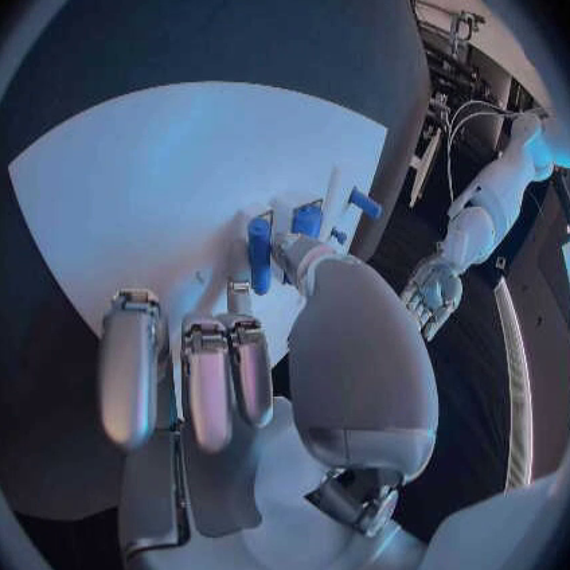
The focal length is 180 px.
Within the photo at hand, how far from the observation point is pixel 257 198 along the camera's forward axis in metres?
0.123

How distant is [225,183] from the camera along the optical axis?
0.098 meters

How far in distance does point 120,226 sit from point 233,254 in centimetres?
8.0

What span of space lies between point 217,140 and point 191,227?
0.042 meters

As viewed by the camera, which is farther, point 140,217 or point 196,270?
point 196,270

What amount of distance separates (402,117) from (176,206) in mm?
425

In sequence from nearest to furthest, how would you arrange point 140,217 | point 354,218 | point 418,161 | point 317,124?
point 140,217, point 317,124, point 354,218, point 418,161

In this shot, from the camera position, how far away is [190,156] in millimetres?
75

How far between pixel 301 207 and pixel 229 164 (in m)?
0.063

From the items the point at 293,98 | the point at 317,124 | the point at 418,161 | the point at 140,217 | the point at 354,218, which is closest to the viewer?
the point at 140,217

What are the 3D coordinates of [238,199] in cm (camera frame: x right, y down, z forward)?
(-3.0, -4.5, 11.2)

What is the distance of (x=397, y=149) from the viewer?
329 mm

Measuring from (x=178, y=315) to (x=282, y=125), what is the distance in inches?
5.12

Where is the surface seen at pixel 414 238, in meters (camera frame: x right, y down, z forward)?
(1.280, -0.374, 1.521)

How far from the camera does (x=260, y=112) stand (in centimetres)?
8.9

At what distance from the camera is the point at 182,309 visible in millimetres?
118

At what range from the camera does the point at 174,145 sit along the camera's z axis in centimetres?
6.6

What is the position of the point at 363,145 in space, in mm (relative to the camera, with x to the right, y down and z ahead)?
(104, -145, 200)

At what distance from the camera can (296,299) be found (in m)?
0.272

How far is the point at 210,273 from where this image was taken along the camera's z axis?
4.88 inches

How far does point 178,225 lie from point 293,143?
9.3 cm

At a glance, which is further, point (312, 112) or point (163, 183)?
point (312, 112)

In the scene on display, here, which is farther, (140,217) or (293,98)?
(293,98)
